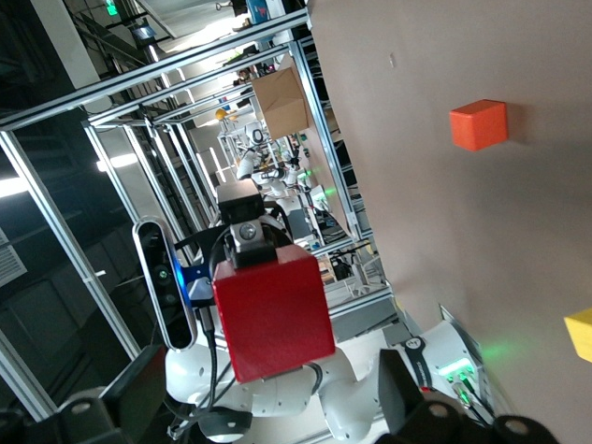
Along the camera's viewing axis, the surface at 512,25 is 0.390 m out.
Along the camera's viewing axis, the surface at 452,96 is 0.556 m out.
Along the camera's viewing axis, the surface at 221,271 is 0.164 m out.
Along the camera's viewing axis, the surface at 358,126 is 1.157 m out.
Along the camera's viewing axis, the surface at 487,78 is 0.460 m out.
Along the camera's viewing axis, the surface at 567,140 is 0.373 m out.
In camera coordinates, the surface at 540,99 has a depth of 0.388 m.
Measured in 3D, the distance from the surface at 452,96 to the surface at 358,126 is 0.613 m.
